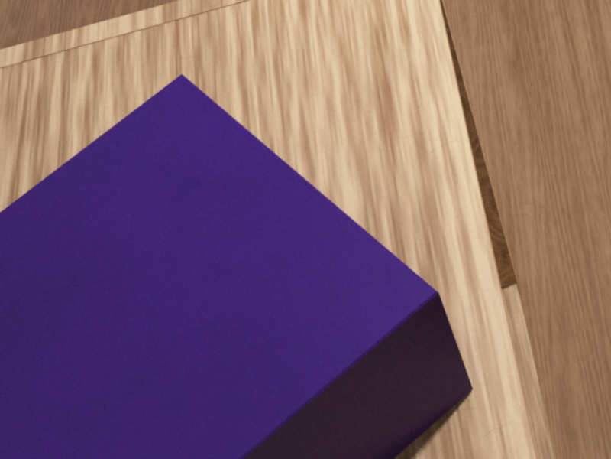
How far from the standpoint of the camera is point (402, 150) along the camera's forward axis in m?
0.591

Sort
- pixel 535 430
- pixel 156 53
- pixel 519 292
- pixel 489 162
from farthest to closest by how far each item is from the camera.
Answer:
pixel 489 162, pixel 519 292, pixel 535 430, pixel 156 53

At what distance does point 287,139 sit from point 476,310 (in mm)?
141

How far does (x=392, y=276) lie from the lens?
18.14 inches

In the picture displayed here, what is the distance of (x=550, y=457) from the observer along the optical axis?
2.695ft

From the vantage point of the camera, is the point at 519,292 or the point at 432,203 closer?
the point at 432,203

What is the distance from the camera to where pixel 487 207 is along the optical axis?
838 millimetres

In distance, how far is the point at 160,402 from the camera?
1.497ft

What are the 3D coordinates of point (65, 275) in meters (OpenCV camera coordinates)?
(-0.095, 0.018, 0.505)

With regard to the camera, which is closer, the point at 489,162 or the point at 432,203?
the point at 432,203

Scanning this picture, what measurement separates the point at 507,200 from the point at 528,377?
0.543ft

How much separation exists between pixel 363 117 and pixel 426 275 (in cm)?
10.0

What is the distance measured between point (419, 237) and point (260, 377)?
0.135 meters

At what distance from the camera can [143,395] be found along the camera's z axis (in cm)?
46.0

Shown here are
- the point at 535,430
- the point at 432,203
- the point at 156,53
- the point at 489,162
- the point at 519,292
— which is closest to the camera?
the point at 432,203

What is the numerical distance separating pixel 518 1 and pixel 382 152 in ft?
1.795

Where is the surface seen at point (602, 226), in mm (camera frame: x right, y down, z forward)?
(218, -2, 934)

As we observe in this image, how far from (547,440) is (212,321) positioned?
1.374 feet

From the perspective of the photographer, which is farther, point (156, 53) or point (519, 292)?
point (519, 292)

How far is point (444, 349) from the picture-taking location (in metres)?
0.475

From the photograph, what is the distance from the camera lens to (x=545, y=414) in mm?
840

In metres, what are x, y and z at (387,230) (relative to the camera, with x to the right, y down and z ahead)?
(0.036, 0.001, 0.565)

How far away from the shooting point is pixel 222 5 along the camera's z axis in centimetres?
68.7
